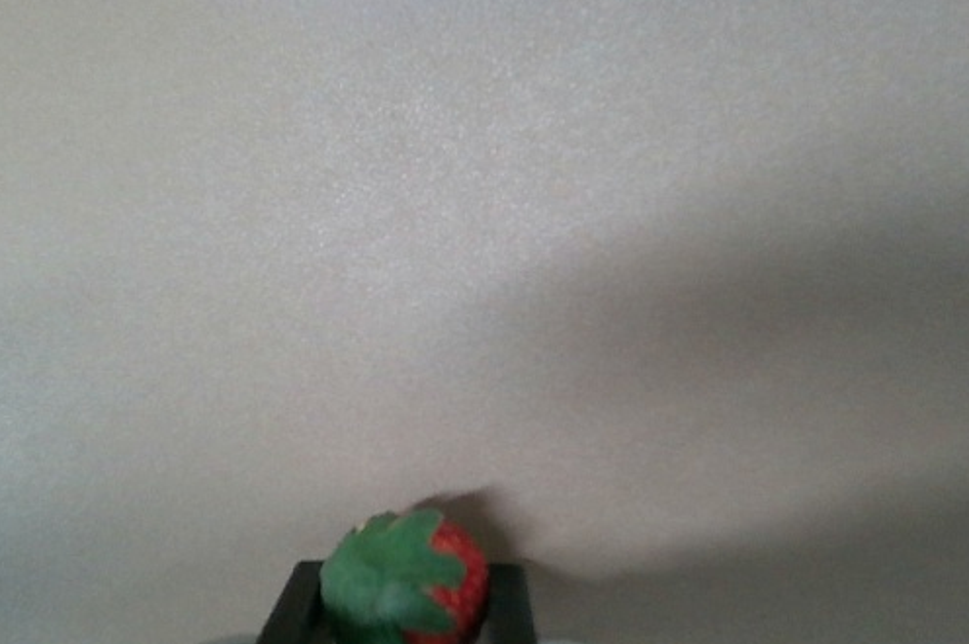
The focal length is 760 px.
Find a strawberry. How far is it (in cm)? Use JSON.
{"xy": [407, 574], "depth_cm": 13.0}
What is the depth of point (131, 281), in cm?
17.3
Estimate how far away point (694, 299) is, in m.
0.14
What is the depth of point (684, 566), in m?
0.15
